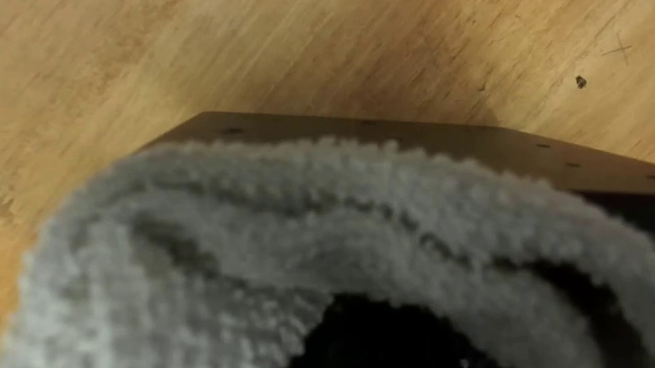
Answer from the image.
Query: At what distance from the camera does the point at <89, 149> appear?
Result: 21.6 centimeters
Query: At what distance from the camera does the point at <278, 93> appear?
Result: 22.0 centimeters
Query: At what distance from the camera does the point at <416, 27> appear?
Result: 22.0 centimeters
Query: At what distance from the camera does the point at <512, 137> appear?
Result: 20.3 centimeters
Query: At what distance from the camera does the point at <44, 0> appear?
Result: 20.2 centimeters
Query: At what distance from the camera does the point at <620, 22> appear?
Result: 23.0 centimeters
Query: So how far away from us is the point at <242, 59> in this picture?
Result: 21.5 centimeters
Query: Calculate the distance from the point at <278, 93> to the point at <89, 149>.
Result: 8.4 centimeters
